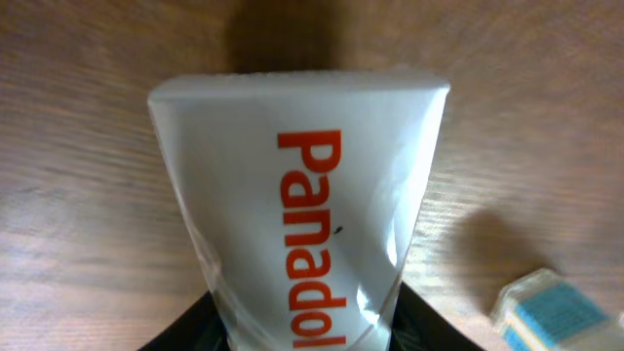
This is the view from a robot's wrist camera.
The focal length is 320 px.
point (261, 333) depth from viewpoint (cm)	6.9
point (604, 17) depth from viewpoint (cm)	9.9
point (384, 305) depth from viewpoint (cm)	6.9
point (140, 23) depth from viewpoint (cm)	7.3
point (318, 106) depth from viewpoint (cm)	5.2
point (500, 97) depth from viewpoint (cm)	10.4
depth to point (461, 90) (cm)	10.0
